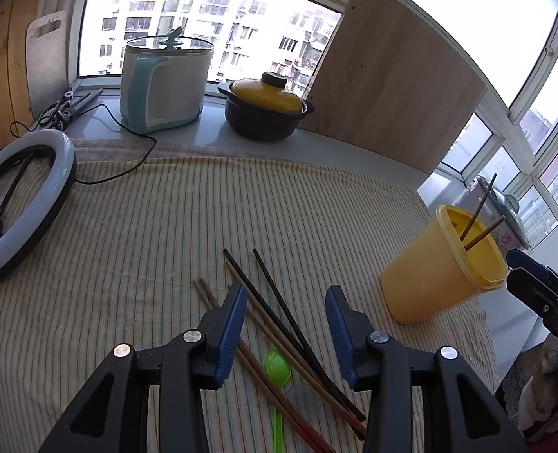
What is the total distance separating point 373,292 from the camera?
0.299 metres

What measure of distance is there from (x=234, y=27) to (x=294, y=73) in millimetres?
198

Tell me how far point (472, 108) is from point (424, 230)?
2.178ft

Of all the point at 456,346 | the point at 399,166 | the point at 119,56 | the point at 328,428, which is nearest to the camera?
the point at 328,428

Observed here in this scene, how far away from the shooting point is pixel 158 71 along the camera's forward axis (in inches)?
10.39

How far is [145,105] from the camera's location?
282 millimetres

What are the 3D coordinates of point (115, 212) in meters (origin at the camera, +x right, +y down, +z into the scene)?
(-0.194, -0.018, 0.239)

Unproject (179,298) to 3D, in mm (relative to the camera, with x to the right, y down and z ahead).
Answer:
(-97, 69, 212)

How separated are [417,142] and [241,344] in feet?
2.364

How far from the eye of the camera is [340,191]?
418 mm

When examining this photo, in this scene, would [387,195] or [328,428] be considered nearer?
[328,428]

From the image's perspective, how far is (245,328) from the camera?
21.8cm

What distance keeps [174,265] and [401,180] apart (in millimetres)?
592

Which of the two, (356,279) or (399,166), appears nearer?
(356,279)

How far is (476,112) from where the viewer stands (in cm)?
62.9

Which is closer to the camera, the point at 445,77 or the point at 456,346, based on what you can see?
the point at 456,346

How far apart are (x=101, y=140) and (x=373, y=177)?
1.777ft

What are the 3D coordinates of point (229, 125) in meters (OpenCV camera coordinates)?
(-0.099, -0.202, 0.447)

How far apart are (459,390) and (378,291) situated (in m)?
0.270

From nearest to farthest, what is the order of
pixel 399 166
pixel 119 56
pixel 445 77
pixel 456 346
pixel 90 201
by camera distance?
1. pixel 90 201
2. pixel 456 346
3. pixel 119 56
4. pixel 445 77
5. pixel 399 166

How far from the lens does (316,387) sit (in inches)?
7.45

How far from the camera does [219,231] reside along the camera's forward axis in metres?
0.278

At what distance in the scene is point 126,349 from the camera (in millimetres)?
65
